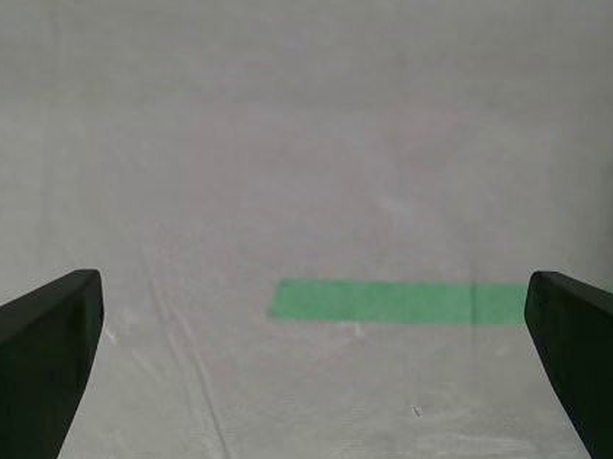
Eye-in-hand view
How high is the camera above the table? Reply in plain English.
It's 27.4 centimetres up.
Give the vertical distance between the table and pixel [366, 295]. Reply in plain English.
Its height is 0.0 centimetres.
